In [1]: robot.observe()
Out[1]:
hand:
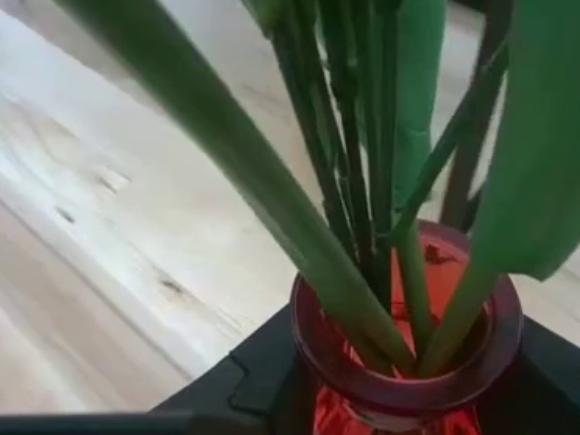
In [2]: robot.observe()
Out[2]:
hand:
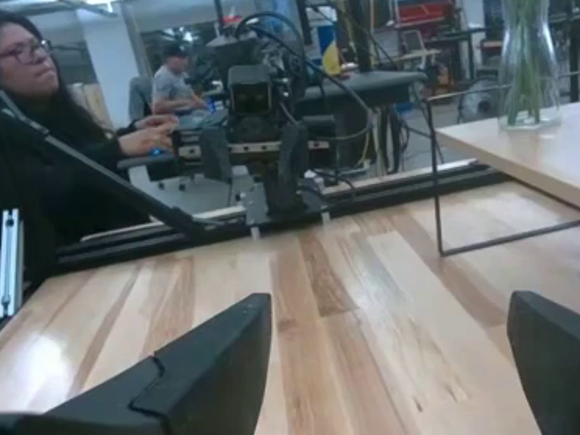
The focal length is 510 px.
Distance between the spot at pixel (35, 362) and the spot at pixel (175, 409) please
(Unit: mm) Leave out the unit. 544
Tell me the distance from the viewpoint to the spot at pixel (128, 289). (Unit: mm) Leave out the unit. 668
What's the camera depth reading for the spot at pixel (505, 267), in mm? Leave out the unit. 519
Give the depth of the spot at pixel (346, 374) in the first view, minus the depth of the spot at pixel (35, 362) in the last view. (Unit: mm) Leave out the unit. -455
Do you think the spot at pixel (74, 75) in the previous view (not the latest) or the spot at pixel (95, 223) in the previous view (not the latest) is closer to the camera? spot at pixel (95, 223) in the previous view (not the latest)
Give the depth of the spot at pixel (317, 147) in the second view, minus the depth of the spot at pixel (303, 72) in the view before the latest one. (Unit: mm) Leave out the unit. 523
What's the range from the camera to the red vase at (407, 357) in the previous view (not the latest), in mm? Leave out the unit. 85
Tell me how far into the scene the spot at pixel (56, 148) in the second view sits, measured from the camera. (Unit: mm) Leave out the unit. 714
